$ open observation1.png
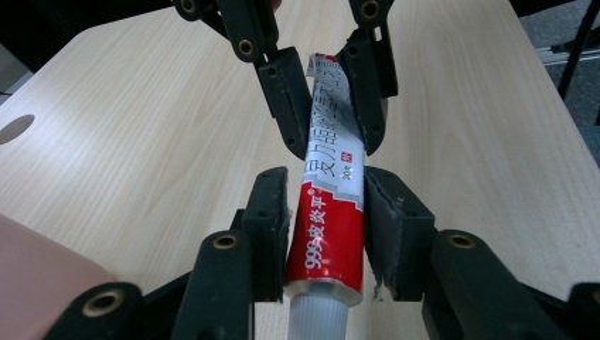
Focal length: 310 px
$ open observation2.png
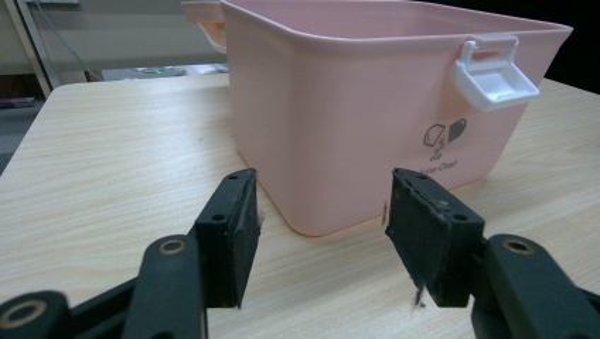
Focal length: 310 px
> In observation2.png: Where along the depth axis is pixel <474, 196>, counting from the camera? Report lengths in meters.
0.251
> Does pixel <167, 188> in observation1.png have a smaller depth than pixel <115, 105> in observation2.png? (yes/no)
Yes.
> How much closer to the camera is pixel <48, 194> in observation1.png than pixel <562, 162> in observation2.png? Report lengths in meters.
0.072
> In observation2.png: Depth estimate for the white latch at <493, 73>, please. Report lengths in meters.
0.167
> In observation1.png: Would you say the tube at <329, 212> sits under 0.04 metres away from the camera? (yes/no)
No.
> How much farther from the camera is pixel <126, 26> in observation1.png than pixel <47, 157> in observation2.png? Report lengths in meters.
0.194
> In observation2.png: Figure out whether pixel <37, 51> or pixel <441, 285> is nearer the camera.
pixel <441, 285>
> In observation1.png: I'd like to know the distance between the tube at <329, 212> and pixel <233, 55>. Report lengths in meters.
0.267
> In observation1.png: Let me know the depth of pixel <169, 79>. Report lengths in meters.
0.309
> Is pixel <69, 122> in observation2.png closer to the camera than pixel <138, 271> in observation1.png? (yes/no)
No.
